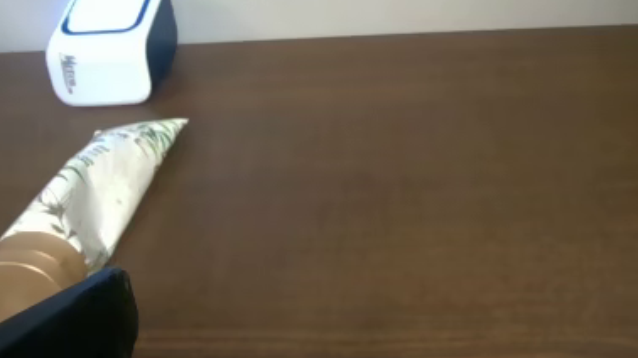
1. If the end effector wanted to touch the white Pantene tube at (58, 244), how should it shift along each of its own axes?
The fingertips will meet the white Pantene tube at (58, 244) after a gripper-frame move of 187 mm left, 124 mm down and 163 mm forward.
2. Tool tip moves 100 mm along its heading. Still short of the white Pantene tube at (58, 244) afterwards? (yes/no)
yes
